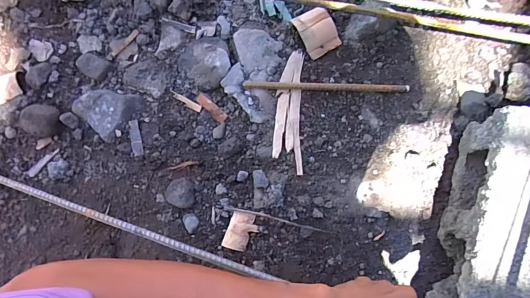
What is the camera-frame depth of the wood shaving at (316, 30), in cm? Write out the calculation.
Opposite edges: (306, 11), (327, 52)
Actual size parallel to the image plane ≈ 7.2 cm
Size in the image = √((327 − 306)² + (52 − 11)²) = 46 px
Focal length ≈ 340 px
Depth = focal length × actual size / size in the image = 340 × 7.2 / 46 = 53.2 cm
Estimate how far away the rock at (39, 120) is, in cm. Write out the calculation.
Opposite edges: (17, 123), (60, 123)
Actual size parallel to the image plane ≈ 6.4 cm
Size in the image = 60 − 17 = 43 px
Depth = focal length × actual size / size in the image = 340 × 6.4 / 43 = 50.6 cm
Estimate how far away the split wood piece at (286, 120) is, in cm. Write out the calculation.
Opposite edges: (299, 49), (298, 175)
Actual size parallel to the image plane ≈ 19.2 cm
Size in the image = √((299 − 298)² + (175 − 49)²) = 126 px
Depth = focal length × actual size / size in the image = 340 × 19.2 / 126 = 51.8 cm
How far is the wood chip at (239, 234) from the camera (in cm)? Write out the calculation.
Opposite edges: (249, 213), (234, 250)
Actual size parallel to the image plane ≈ 5.9 cm
Size in the image = √((249 − 234)² + (250 − 213)²) = 40 px
Depth = focal length × actual size / size in the image = 340 × 5.9 / 40 = 50.2 cm
